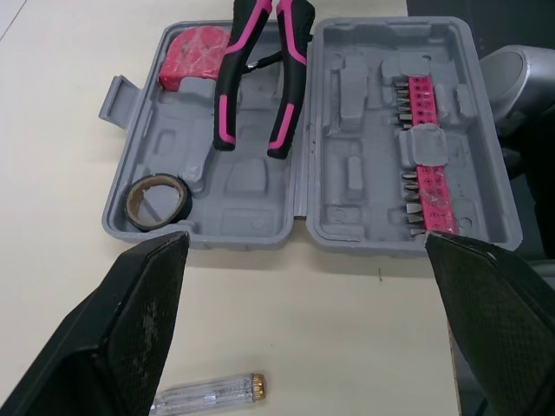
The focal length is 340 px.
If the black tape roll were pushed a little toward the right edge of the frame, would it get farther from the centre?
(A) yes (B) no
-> (B)
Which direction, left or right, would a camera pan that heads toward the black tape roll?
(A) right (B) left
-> (B)
